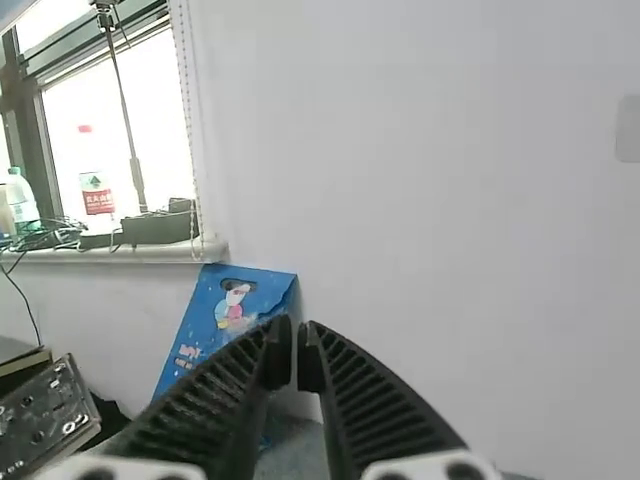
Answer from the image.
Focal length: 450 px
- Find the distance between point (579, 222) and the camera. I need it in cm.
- I'd say 43.3 cm.
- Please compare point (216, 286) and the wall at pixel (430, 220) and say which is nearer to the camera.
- Looks like the wall at pixel (430, 220).
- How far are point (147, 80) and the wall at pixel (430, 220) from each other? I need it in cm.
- 74.8 cm or so.
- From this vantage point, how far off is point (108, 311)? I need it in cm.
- Roughly 96.4 cm from the viewpoint.
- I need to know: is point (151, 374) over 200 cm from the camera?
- no
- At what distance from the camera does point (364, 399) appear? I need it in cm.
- I'd estimate 9.7 cm.
